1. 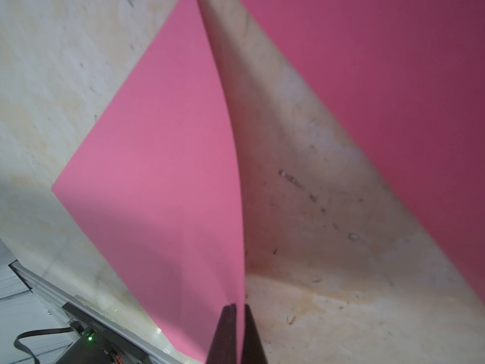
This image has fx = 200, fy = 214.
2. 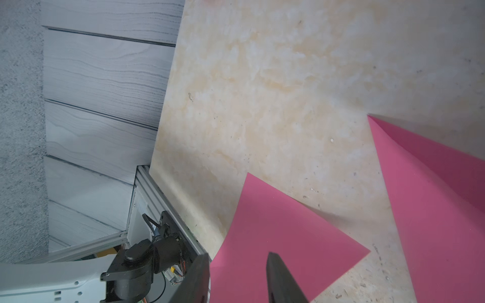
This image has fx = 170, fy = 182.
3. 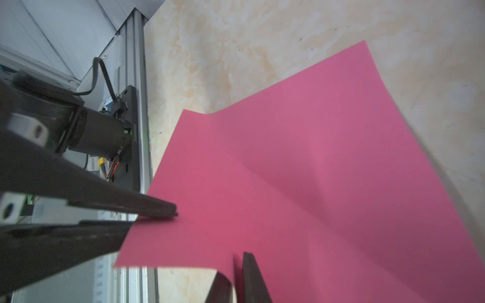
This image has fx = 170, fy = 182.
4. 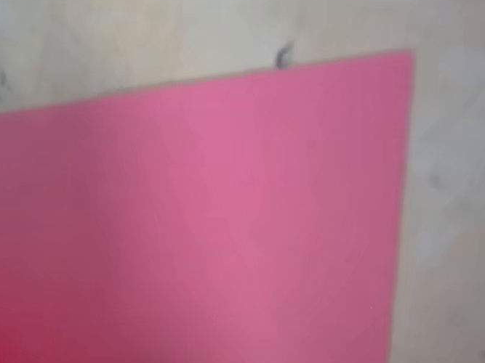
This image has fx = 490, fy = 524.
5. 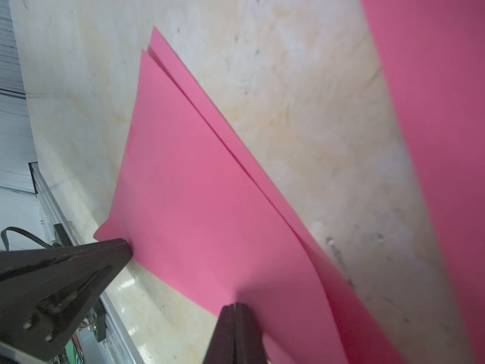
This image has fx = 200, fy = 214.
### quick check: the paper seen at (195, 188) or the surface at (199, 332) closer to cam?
paper seen at (195, 188)

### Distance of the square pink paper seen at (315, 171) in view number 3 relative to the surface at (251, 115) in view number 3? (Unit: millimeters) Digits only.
82

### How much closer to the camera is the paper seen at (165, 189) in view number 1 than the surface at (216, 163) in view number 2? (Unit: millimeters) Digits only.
252

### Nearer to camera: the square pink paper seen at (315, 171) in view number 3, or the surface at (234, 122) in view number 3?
square pink paper seen at (315, 171) in view number 3

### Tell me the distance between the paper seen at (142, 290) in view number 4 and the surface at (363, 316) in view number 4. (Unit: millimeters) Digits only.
36

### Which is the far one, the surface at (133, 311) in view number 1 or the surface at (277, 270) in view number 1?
surface at (133, 311) in view number 1

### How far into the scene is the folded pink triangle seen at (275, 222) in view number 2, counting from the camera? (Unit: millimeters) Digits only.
266

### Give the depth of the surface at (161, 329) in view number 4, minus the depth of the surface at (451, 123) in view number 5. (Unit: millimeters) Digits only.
36

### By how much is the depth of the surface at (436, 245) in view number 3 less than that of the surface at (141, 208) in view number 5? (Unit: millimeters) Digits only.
41

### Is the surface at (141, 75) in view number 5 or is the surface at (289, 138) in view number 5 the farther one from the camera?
surface at (141, 75) in view number 5

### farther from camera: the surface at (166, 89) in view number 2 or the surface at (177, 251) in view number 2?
surface at (166, 89) in view number 2

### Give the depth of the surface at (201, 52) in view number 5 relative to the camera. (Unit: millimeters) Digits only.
80

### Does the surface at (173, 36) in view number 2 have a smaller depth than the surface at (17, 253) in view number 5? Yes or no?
No.

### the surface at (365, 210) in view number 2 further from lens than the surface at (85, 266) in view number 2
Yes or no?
No.

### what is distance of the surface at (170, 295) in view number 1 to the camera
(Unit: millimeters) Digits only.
150

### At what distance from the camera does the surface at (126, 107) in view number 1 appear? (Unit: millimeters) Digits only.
88

